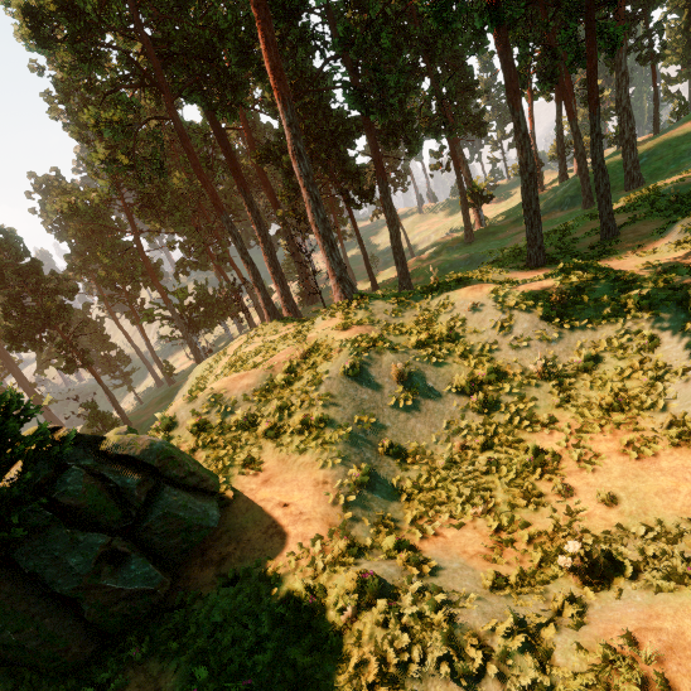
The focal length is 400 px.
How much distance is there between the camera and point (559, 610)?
5701 mm

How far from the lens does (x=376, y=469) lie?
1065cm

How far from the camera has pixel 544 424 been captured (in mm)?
10482

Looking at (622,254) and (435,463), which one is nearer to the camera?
(435,463)

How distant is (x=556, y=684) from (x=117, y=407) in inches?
2068

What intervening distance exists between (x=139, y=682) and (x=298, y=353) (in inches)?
388

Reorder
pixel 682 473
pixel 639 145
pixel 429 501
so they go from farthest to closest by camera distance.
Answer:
pixel 639 145 > pixel 429 501 > pixel 682 473

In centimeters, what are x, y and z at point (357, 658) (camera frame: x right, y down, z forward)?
(18, 458, 565)

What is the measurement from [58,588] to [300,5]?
28.3 m

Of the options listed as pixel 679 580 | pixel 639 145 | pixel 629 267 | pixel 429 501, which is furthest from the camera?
pixel 639 145

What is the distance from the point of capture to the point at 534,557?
7.11 metres

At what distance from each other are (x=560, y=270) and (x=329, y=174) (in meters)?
30.6

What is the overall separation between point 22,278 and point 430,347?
4635 centimetres

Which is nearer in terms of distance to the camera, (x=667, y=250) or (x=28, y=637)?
(x=28, y=637)

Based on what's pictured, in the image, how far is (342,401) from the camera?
12356mm

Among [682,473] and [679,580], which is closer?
[679,580]

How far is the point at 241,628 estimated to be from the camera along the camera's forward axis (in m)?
6.98

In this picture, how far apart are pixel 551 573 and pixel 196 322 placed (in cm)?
5465

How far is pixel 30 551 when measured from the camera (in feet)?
22.4

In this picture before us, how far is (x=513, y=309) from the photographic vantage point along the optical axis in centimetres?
1354

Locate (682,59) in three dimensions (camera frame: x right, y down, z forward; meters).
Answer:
(52.94, -44.57, 62.64)

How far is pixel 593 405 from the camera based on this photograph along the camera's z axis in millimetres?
10342

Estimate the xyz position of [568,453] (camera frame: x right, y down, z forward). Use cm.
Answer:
(542, 264, 939)
